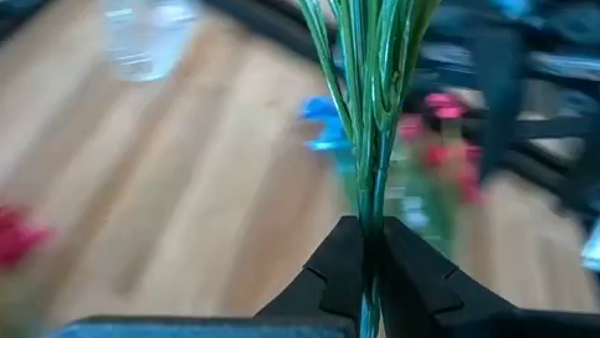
How far off is point 400,196 from whoever took this picture? (in centimetres) 42.8 cm
Quick one: depth of point 183,88? (in centimetres) 40.6 cm
Work out which of point 222,327 and point 518,210 is closer to the camera. Point 222,327
For point 463,232 and point 268,247, how much farther from the camera is the first? (in centimetres) 11.1 cm
Estimate the distance from the camera to point 112,131. (in centimetres) 35.3 cm
what's the real distance point 183,88 to point 268,247
(in centimetres) 17.9 cm
